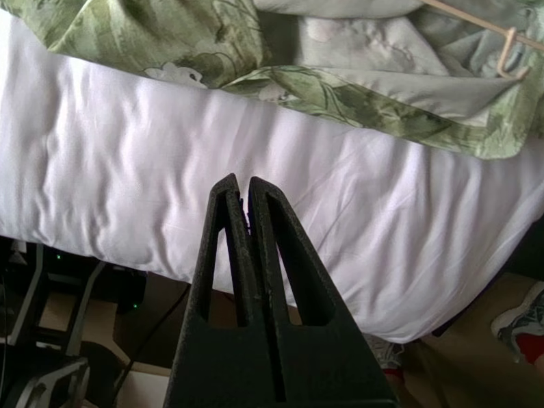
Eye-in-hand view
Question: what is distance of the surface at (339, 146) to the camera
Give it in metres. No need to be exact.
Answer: 0.42 metres

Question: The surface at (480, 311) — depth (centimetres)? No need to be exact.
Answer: 138 centimetres

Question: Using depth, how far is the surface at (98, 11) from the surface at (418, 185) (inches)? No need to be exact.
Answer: 13 inches

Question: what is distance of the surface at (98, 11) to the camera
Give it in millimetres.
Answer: 291 millimetres

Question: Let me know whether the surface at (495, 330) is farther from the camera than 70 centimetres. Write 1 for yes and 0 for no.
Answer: 1

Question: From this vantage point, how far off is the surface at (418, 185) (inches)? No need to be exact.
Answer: 17 inches

